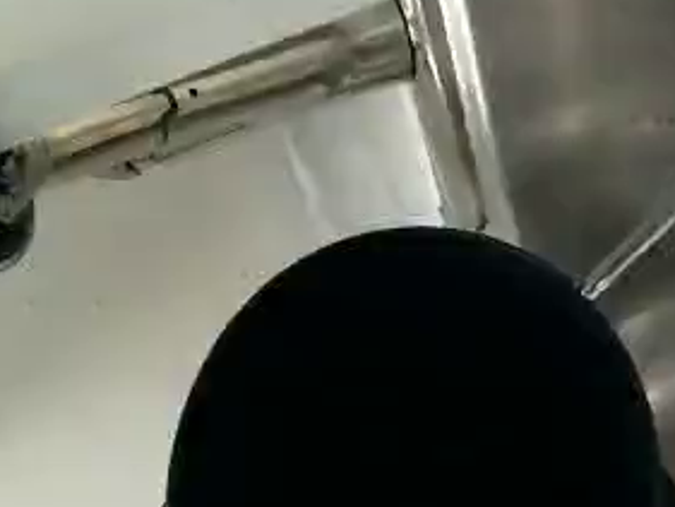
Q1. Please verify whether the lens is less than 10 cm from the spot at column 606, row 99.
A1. No

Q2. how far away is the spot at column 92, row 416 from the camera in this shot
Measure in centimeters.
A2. 49.1 cm

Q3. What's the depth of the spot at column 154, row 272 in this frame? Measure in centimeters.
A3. 45.9 cm

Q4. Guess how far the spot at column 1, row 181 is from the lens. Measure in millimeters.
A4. 116 mm

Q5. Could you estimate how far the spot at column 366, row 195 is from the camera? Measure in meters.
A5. 0.444 m

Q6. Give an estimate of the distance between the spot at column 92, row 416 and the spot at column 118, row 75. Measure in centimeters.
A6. 44.4 cm

